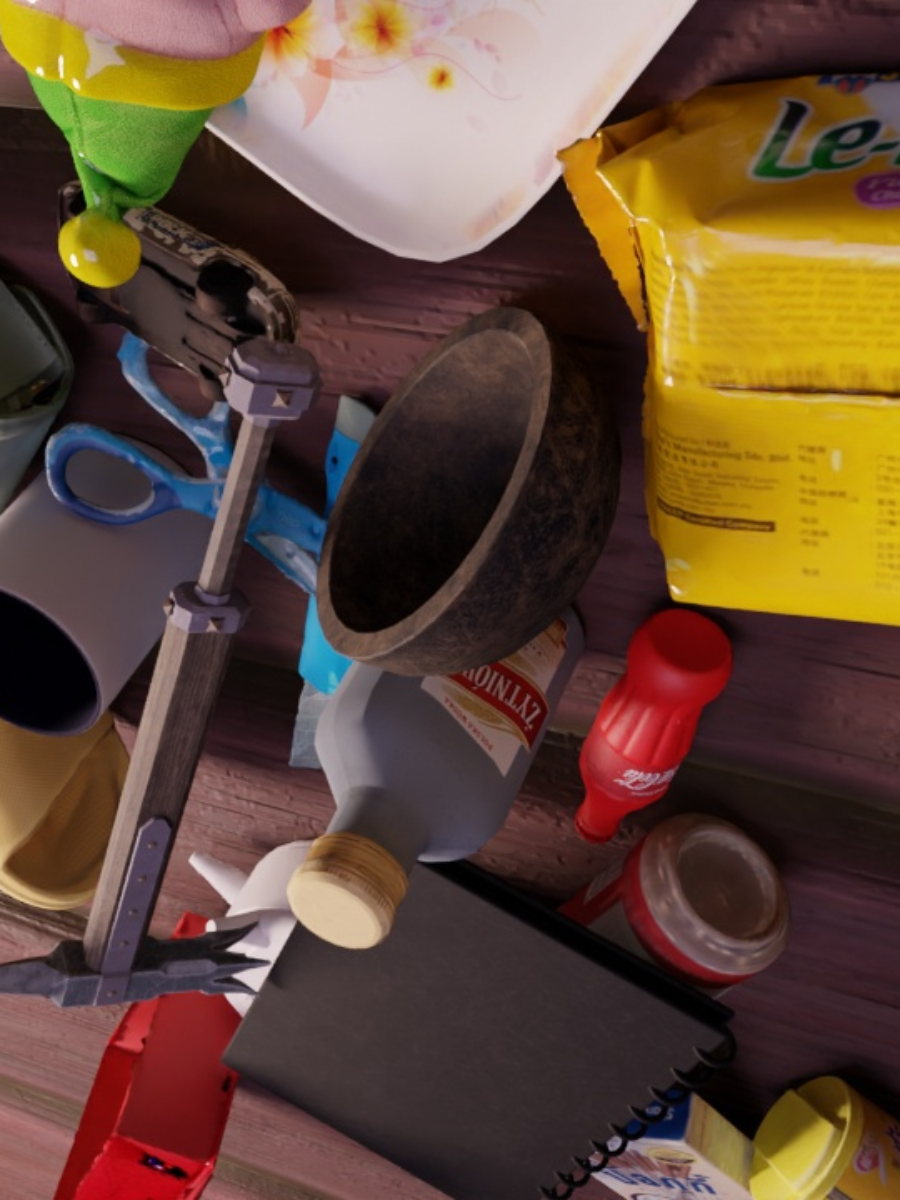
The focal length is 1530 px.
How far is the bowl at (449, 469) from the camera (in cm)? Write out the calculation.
Edge pixels: (470, 318), (470, 669)
True span ≈ 11.2 cm
Apparent span = 669 - 318 = 351 px
Distance from the camera = focal length * true span / apparent span = 1530 * 11.2 / 351 = 48.8 cm
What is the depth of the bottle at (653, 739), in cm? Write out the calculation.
Edge pixels: (707, 616), (583, 838)
True span ≈ 9.6 cm
Apparent span = sqrt((707 - 583)^2 + (838 - 616)^2) = 254 px
Distance from the camera = focal length * true span / apparent span = 1530 * 9.6 / 254 = 57.8 cm
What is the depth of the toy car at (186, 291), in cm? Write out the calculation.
Edge pixels: (124, 219), (297, 329)
True span ≈ 7.1 cm
Apparent span = sqrt((297 - 124)^2 + (329 - 219)^2) = 205 px
Distance from the camera = focal length * true span / apparent span = 1530 * 7.1 / 205 = 53.0 cm
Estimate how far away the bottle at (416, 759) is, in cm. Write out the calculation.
Edge pixels: (572, 610), (308, 929)
True span ≈ 14.3 cm
Apparent span = sqrt((572 - 308)^2 + (929 - 610)^2) = 414 px
Distance from the camera = focal length * true span / apparent span = 1530 * 14.3 / 414 = 52.8 cm
